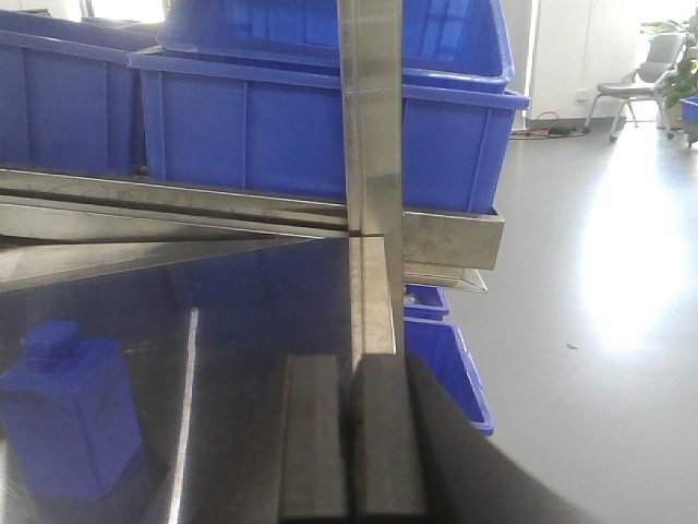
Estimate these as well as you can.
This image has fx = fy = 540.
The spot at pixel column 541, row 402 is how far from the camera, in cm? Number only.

146.0

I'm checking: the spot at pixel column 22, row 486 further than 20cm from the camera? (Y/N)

Y

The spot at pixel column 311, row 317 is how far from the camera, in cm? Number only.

45.3

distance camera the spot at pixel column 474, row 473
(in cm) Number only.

7.6

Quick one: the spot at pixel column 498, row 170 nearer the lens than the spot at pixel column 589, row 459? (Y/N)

Y

